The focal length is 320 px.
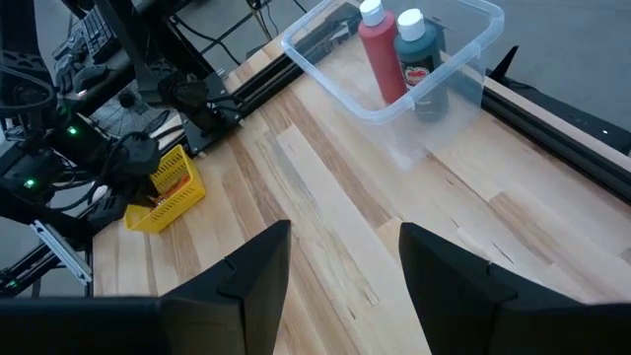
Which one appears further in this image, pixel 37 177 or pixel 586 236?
pixel 37 177

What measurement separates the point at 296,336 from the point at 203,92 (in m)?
0.463

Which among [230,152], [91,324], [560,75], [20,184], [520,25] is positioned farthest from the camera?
[520,25]

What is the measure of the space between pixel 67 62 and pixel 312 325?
1205 millimetres

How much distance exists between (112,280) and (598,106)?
1680mm

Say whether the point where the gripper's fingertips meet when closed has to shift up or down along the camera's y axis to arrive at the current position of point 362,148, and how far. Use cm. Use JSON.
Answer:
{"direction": "up", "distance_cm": 6.8}

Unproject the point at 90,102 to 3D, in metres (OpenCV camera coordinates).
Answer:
(-0.670, -0.230, 0.940)

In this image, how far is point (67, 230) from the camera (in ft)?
2.119

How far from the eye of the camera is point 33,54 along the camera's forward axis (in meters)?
0.401

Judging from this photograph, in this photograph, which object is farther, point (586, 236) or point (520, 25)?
point (520, 25)

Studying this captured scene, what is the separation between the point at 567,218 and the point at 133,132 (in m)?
0.615

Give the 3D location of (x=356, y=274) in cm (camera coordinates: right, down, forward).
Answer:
(5.1, 12.2, 41.3)

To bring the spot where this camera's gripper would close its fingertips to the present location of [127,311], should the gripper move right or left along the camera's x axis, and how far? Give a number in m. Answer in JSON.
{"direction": "left", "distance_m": 0.031}

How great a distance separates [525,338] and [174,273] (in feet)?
1.893

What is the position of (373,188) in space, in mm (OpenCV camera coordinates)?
(82, 13, 464)

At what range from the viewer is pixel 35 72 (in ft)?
1.306

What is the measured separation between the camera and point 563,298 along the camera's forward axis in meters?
0.061

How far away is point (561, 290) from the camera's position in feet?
1.050

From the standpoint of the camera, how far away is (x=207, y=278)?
0.067 metres

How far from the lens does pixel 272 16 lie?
237.7 cm

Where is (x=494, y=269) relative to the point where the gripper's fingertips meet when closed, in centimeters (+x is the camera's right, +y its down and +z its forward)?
(2.9, 0.1, -3.9)

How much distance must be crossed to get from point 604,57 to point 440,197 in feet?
4.826

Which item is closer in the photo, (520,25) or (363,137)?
(363,137)

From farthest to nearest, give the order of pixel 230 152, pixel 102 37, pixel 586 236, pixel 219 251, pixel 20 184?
pixel 102 37
pixel 230 152
pixel 219 251
pixel 20 184
pixel 586 236

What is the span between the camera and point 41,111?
1.311ft

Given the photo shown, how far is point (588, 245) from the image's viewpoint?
0.328 metres

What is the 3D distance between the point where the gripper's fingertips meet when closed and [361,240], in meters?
0.334
